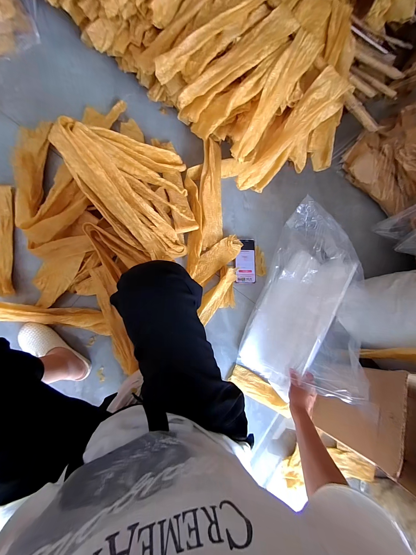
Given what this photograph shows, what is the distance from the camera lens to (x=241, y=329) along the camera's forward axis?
0.743 meters

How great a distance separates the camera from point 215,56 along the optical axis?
0.510m

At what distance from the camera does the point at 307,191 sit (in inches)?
33.44

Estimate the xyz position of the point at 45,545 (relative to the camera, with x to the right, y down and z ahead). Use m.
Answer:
(-0.136, 0.224, 0.180)

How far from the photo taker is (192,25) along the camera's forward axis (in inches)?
21.36

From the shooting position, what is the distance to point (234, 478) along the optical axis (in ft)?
0.746

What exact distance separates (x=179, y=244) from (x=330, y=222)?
0.454 m

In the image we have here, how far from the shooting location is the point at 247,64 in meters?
0.508

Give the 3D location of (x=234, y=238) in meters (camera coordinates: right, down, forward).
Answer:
(0.091, -0.133, 0.741)

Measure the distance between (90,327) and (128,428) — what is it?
1.394 feet

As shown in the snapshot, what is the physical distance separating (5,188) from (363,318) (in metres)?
1.170

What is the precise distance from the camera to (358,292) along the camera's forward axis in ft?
2.106

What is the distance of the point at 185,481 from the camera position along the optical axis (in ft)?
0.710

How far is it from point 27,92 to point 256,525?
3.987 feet

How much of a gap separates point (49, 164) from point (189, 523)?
937 millimetres

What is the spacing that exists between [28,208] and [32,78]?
0.500 meters

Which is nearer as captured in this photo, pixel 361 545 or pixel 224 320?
pixel 361 545

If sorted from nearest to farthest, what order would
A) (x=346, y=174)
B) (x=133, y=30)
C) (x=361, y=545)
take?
1. (x=361, y=545)
2. (x=133, y=30)
3. (x=346, y=174)

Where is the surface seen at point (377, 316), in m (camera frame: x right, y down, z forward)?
(0.481, 0.110, 0.610)

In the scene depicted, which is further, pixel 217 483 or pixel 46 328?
pixel 46 328

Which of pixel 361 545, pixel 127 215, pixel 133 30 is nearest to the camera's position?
pixel 361 545

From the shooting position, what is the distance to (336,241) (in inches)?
24.89
